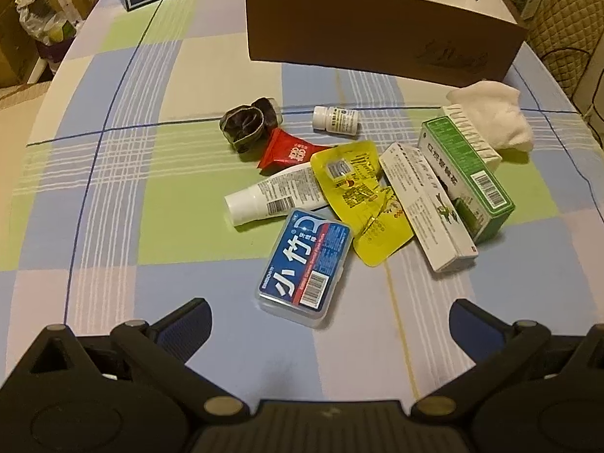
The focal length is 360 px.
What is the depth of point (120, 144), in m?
0.355
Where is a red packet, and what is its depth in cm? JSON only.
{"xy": [288, 147], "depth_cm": 34.3}
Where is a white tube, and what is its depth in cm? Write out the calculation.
Pixel: (276, 194)
Opposite edges: (268, 177), (279, 216)
Apparent size = √((279 − 268)² + (216 − 177)²) = 41 px
Real size ≈ 3.5 cm
Distance from the camera = focal length × real size / apparent size = 360 × 3.5 / 41 = 30.7 cm
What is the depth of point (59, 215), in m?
0.303
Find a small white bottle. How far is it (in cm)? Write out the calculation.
Pixel: (334, 119)
Opposite edges: (312, 117), (359, 125)
Apparent size = √((359 − 312)² + (125 − 117)²) = 48 px
Real size ≈ 5.0 cm
Distance from the camera = focal length × real size / apparent size = 360 × 5.0 / 48 = 37.5 cm
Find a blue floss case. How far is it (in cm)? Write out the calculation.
Pixel: (305, 265)
Opposite edges: (285, 319), (323, 217)
Apparent size = √((323 − 285)² + (319 − 217)²) = 109 px
Real size ≈ 8.5 cm
Distance from the camera = focal length × real size / apparent size = 360 × 8.5 / 109 = 28.1 cm
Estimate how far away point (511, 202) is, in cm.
28.7
